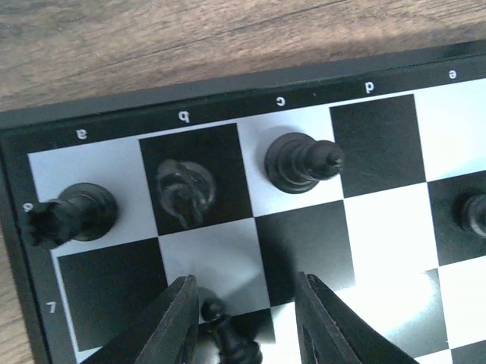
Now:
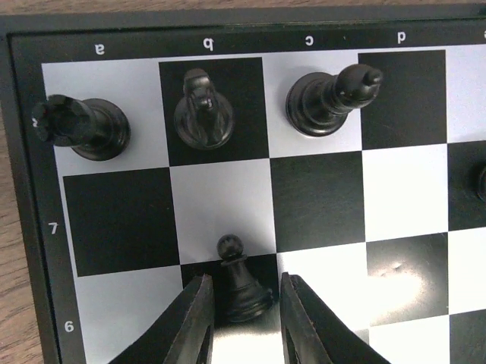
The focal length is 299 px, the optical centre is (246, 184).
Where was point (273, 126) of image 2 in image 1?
[254, 186]
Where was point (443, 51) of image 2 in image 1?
[412, 95]
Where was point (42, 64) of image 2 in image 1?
[29, 154]
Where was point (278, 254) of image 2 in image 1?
[272, 308]
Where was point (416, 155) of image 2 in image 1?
[397, 196]
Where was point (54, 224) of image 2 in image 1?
[52, 304]
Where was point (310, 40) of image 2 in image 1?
[281, 101]
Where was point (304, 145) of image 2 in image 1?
[286, 201]
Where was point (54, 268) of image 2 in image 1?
[55, 346]
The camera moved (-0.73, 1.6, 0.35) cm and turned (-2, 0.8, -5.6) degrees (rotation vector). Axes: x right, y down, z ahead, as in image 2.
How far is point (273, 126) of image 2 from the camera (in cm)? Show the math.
Same point in image 1: (254, 186)
Lens distortion: small
Without the rotation = (254, 186) rotated by (2, -0.8, 5.6) degrees = (250, 176)
Parallax in y = 176 - 126 = 50 px
Pixels from centre = 176 - 184 = -8 px
Depth = (focal length * move down - pixels from centre * move ahead) / parallax = (299 * 1.6 - (-8) * 0.35) / 50 = (478.4 - (-2.8)) / 50 = 481.2 / 50 = 9.6 cm
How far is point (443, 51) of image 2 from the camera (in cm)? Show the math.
Same point in image 1: (412, 95)
Lens distortion: small
Without the rotation = (412, 95) rotated by (2, -0.8, 5.6) degrees = (417, 101)
Parallax in y = 101 - 51 = 50 px
Pixels from centre = 101 - 184 = -83 px
Depth = (focal length * move down - pixels from centre * move ahead) / parallax = (299 * 1.6 - (-83) * 0.35) / 50 = (478.4 - (-29.05)) / 50 = 507.45 / 50 = 10.1 cm
